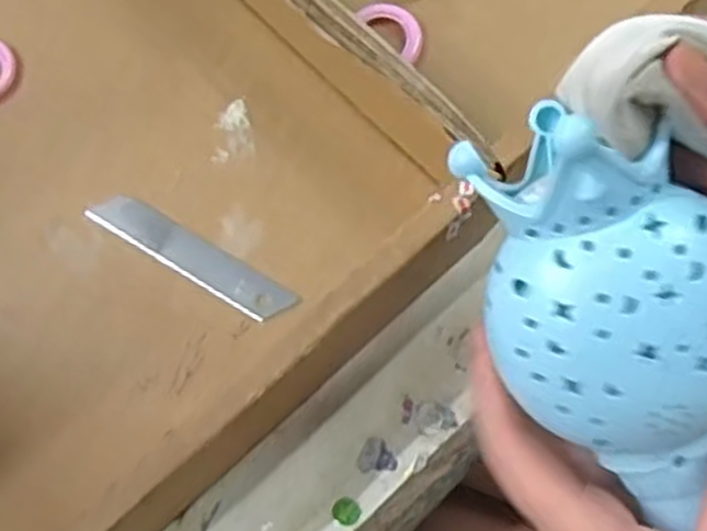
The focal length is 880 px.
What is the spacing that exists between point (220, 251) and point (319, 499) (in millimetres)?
113

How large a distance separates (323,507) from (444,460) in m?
0.05

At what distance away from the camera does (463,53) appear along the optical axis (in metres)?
0.40

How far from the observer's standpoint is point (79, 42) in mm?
425

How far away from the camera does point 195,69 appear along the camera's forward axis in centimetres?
41.3

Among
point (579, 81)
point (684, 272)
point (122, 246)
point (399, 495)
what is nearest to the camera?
point (684, 272)

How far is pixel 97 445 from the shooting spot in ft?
1.18

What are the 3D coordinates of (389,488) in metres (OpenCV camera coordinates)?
(0.014, 0.088, 0.347)

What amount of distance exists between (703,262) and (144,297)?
0.24 meters

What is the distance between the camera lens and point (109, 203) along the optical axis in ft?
1.29

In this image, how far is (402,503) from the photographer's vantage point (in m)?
0.35

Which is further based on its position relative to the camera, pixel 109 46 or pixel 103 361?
pixel 109 46

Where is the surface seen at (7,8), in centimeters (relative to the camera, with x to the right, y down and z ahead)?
(-16.8, -12.5, 43.2)

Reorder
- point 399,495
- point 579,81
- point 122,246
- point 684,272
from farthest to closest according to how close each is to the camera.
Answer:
point 122,246
point 399,495
point 579,81
point 684,272

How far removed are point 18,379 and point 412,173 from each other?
0.619 ft

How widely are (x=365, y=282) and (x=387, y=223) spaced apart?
6.3cm

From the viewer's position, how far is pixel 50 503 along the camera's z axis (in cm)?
35.1

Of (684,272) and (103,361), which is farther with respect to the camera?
(103,361)

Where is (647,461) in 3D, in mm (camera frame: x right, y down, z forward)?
(85, 57, 255)

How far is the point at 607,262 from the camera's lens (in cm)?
23.2

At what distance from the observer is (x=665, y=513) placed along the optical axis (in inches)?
10.41
